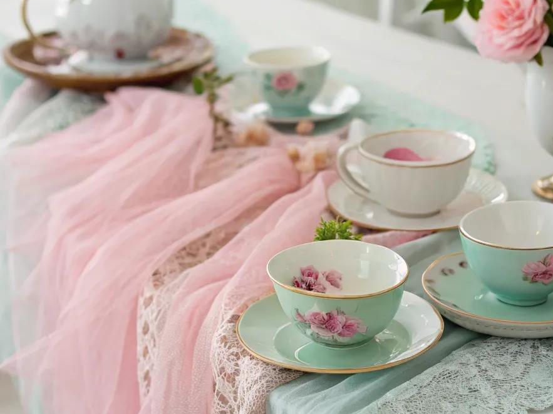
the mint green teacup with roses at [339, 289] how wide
~10 cm
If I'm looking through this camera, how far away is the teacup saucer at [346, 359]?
~117 cm
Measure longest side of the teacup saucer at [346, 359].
~15 cm
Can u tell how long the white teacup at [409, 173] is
~12 cm
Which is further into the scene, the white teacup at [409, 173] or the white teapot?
The white teapot
